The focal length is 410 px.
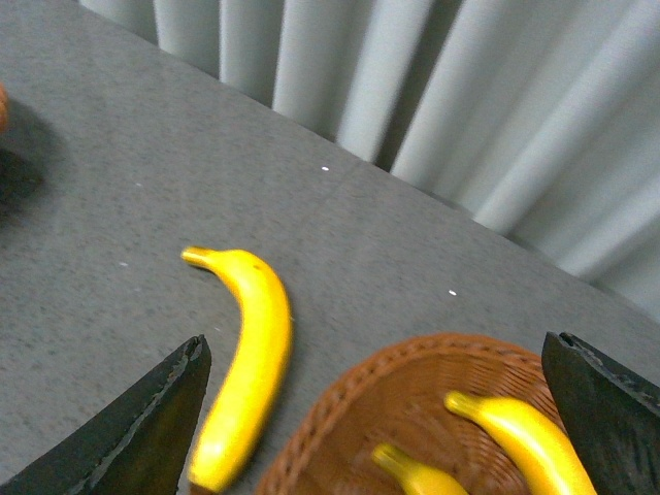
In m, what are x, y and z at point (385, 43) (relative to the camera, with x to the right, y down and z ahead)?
(0.053, -0.205, 0.401)

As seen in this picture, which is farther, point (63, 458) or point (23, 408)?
point (23, 408)

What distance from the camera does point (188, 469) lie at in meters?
0.27

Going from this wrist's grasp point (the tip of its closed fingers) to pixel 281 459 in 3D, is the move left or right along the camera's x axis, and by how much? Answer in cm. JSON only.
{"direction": "left", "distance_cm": 3.6}

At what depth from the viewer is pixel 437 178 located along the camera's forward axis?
1.635 ft

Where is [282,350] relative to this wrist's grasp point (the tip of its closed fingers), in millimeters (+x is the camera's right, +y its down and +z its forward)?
(-43, 48, 196)

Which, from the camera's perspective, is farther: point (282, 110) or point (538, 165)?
point (282, 110)

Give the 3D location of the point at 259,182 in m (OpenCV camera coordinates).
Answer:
(-0.077, -0.076, 0.442)

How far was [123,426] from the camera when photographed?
0.07m

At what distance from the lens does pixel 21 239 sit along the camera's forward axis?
34.3 cm

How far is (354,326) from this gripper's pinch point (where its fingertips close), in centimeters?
26.2

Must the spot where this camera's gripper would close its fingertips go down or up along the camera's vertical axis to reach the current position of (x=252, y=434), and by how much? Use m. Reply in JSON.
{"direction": "down", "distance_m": 0.095}

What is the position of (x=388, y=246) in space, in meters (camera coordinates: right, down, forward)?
(0.059, -0.006, 0.424)

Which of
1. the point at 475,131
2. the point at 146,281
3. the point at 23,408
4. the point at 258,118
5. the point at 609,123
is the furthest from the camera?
the point at 258,118

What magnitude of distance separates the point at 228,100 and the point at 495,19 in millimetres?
319

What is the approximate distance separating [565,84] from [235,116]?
35.4cm

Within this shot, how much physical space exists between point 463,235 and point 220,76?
37.5 cm

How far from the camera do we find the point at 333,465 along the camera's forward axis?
0.885 feet

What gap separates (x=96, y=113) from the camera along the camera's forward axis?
1.488ft

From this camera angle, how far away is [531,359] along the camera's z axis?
29.4 centimetres

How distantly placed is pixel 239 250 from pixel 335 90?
0.826 ft

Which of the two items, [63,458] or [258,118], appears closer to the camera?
[63,458]

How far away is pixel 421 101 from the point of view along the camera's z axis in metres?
0.44

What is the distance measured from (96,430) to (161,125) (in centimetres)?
46.1

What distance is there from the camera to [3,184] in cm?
37.4

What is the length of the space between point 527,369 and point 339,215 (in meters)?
0.23

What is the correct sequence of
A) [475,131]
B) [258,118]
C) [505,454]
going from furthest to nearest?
[258,118], [475,131], [505,454]
